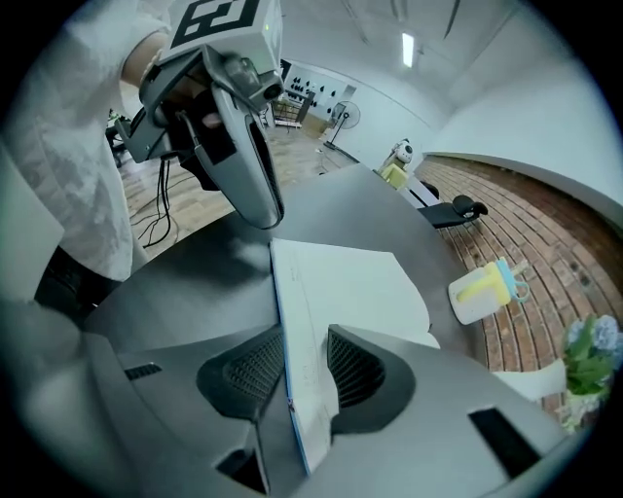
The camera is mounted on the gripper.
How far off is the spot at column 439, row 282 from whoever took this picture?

About 0.300 m.

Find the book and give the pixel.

column 341, row 283

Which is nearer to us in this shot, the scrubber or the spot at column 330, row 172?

I can't spot any scrubber.

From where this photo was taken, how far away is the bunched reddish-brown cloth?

I don't see any bunched reddish-brown cloth in this image.

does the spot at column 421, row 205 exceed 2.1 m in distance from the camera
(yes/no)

No

